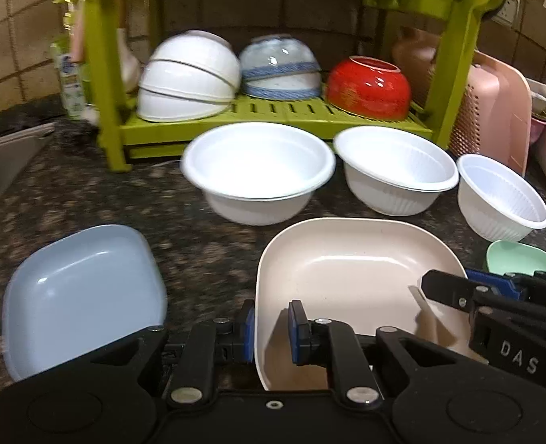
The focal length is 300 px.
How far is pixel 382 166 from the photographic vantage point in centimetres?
32.4

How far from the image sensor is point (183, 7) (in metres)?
0.45

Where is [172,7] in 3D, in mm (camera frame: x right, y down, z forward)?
(-195, -416, 445)

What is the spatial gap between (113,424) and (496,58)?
2.962 ft

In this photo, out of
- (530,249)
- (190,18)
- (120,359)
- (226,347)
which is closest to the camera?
(120,359)

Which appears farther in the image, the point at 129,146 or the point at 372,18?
the point at 372,18

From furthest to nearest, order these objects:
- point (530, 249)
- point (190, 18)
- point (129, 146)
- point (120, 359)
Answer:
point (190, 18), point (129, 146), point (530, 249), point (120, 359)

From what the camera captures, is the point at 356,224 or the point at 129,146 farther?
the point at 129,146

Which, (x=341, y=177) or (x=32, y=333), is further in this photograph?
(x=341, y=177)

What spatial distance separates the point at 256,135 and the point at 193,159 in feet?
0.26

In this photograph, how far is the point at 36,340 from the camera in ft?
0.55

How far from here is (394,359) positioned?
7.3 centimetres

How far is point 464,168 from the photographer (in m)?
0.30

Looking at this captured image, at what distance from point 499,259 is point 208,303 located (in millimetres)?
281

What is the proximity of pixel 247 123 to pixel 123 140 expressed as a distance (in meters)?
0.15

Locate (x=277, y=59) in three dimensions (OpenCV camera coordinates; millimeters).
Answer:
(5, -220, 364)

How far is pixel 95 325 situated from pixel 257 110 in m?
0.30

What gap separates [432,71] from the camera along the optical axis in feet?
1.18

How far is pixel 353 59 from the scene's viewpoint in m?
0.36

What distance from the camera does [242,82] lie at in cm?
39.8

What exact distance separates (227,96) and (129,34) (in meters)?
0.35

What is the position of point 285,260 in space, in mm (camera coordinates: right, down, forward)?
(8, 24, 188)

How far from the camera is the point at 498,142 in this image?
31.9 centimetres
